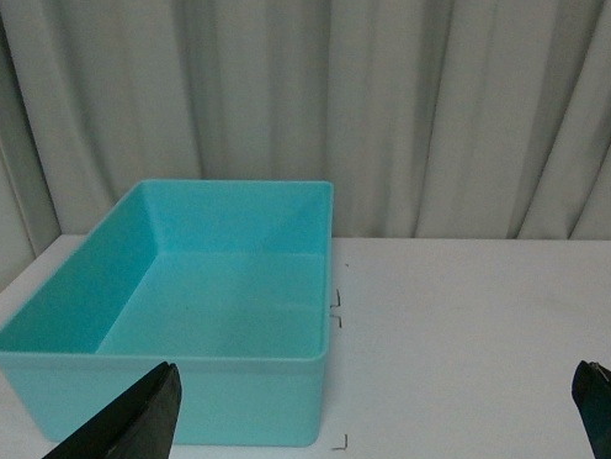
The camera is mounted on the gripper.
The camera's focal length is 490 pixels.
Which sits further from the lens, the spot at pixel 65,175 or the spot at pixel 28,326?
The spot at pixel 65,175.
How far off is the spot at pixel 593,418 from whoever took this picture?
Roughly 0.090m.
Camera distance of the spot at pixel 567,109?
Roughly 0.560m.
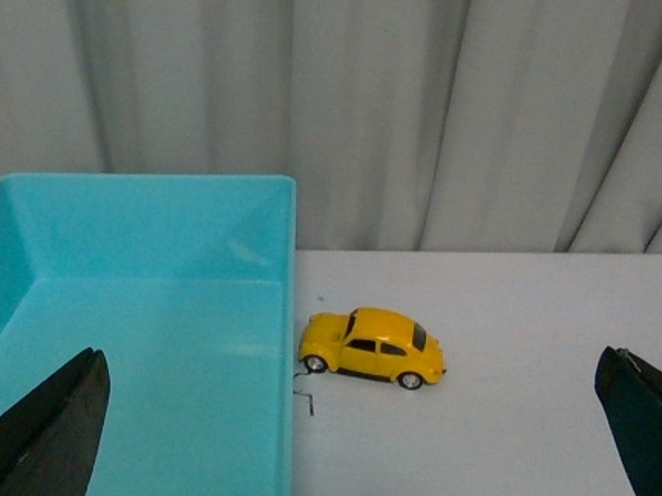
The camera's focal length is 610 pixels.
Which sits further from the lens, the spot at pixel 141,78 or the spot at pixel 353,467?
The spot at pixel 141,78.
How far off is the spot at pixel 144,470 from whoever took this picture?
Roughly 0.376m.
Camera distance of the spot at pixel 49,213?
Roughly 0.496m.
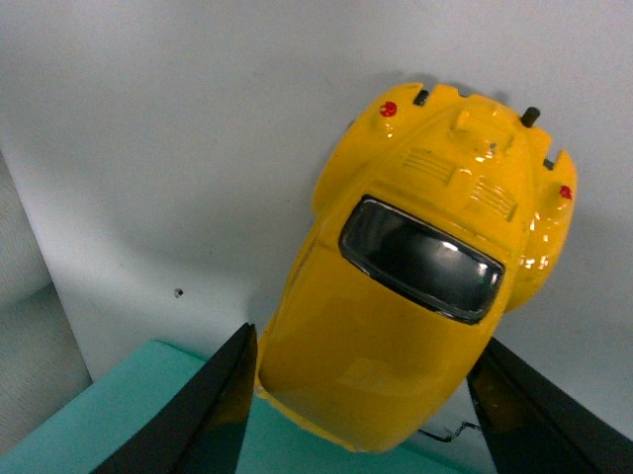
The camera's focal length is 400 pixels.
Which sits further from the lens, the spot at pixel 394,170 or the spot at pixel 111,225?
The spot at pixel 111,225.
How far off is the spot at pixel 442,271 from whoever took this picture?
Roughly 0.065m.
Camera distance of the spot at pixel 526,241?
Roughly 0.068m.
